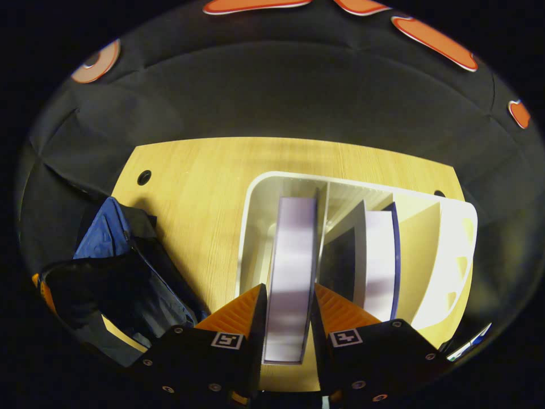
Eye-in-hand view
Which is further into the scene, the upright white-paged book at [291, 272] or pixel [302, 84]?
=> Pixel [302, 84], it's more distant.
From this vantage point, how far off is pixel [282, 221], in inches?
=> About 4.9 in.
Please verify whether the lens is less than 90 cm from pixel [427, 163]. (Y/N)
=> Y
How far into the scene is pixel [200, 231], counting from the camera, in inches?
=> Close to 14.2 in.
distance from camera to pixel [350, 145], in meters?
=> I'd estimate 0.411 m.
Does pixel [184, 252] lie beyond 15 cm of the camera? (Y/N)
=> Y
